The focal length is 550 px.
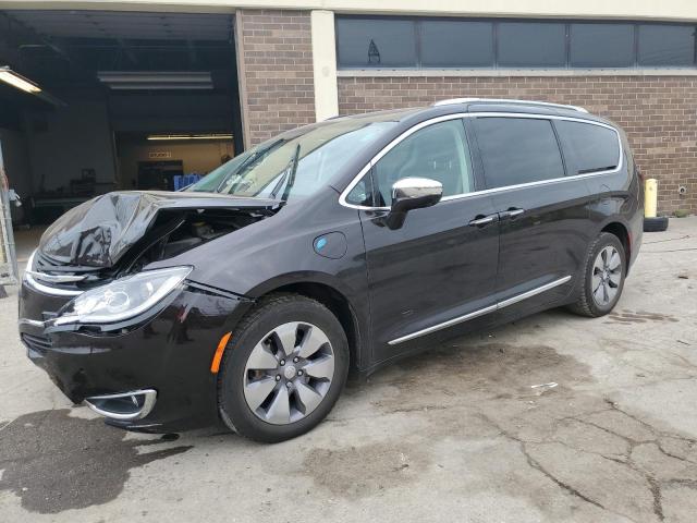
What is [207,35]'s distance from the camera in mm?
11938

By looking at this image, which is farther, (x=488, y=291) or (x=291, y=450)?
(x=488, y=291)

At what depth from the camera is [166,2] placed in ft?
27.3

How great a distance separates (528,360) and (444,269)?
3.60 ft

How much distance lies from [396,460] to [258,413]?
2.37 ft

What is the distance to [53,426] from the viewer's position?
10.8 feet

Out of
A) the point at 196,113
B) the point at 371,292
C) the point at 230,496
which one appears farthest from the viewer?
the point at 196,113

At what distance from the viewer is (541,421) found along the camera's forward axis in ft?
9.98

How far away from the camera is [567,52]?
1045 cm

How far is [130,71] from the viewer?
14.3m

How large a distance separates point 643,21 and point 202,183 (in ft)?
33.7

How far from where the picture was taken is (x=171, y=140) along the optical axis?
2255 cm

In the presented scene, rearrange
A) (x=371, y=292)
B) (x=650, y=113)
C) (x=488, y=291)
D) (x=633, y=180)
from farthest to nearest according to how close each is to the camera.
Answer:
1. (x=650, y=113)
2. (x=633, y=180)
3. (x=488, y=291)
4. (x=371, y=292)

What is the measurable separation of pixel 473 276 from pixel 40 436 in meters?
2.75

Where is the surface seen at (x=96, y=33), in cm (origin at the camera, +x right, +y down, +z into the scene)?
(-527, -477, 1158)

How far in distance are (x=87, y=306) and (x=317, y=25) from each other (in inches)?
298

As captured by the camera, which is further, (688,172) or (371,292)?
(688,172)

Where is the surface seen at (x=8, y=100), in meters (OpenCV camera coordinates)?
(-10.67, -5.04, 17.38)

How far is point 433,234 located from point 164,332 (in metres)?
1.66

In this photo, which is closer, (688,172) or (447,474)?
(447,474)

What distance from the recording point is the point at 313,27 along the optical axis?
29.3ft

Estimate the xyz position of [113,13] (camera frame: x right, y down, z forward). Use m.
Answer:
(-3.97, -4.19, 9.37)

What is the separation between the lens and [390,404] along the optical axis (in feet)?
10.9
